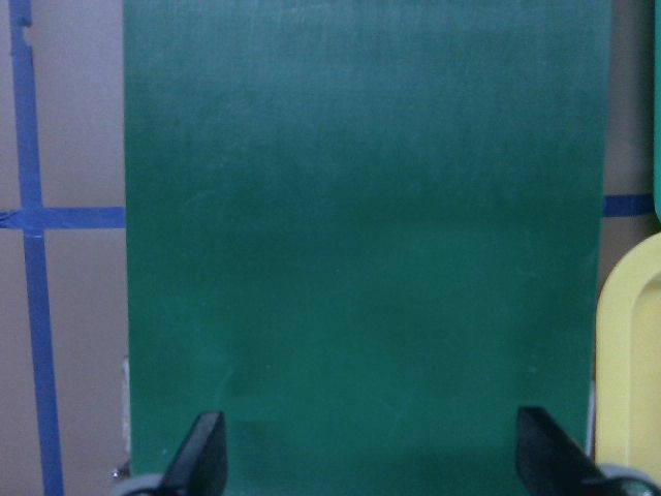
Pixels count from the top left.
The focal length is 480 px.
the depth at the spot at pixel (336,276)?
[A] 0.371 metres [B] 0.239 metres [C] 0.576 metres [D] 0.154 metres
[D] 0.154 metres
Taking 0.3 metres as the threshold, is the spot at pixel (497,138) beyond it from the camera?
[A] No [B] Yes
[A] No
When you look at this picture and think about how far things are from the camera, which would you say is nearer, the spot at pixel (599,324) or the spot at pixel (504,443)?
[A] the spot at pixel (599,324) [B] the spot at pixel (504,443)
[B] the spot at pixel (504,443)
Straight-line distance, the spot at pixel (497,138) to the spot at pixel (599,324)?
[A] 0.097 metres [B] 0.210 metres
[A] 0.097 metres
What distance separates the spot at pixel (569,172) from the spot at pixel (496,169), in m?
0.023 metres
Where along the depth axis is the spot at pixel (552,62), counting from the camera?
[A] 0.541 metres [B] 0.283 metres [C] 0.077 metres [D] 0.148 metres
[D] 0.148 metres
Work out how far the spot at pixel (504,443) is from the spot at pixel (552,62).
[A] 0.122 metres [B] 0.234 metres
[A] 0.122 metres
